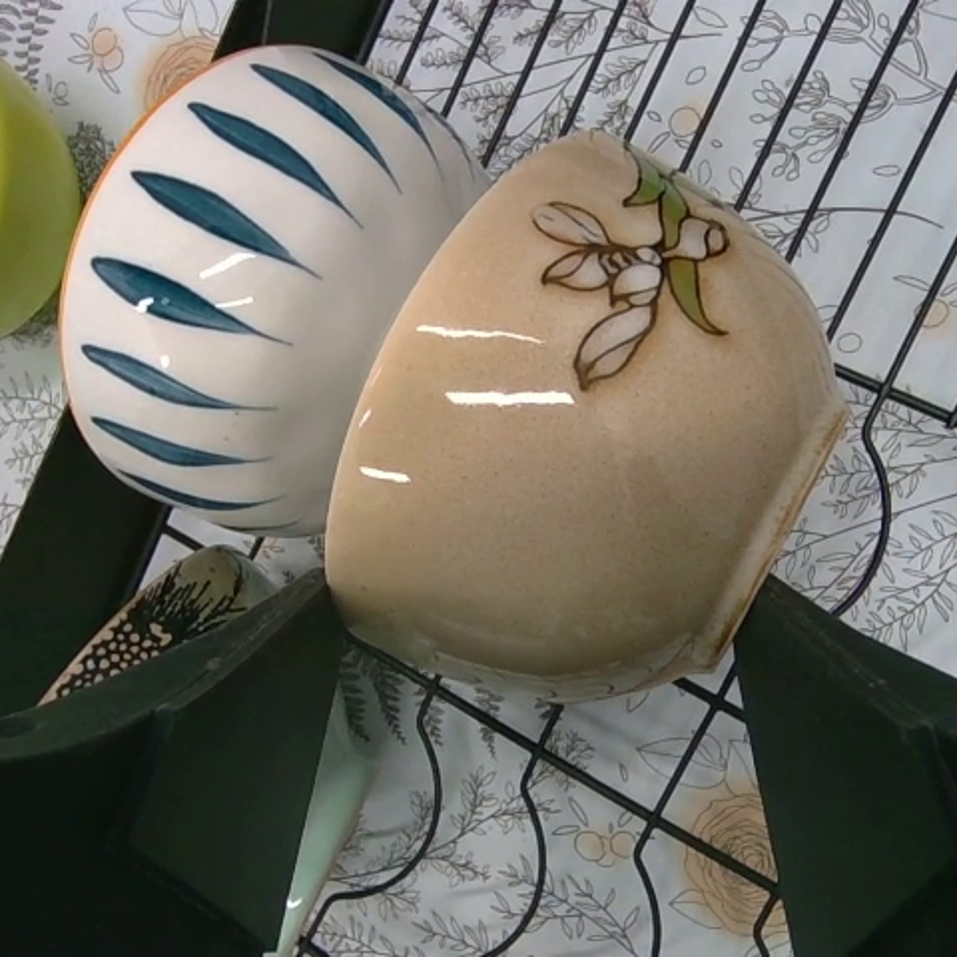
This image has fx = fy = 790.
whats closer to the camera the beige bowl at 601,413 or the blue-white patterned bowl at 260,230 the beige bowl
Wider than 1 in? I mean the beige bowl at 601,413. yes
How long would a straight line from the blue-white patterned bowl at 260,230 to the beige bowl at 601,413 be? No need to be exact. roughly 3 in
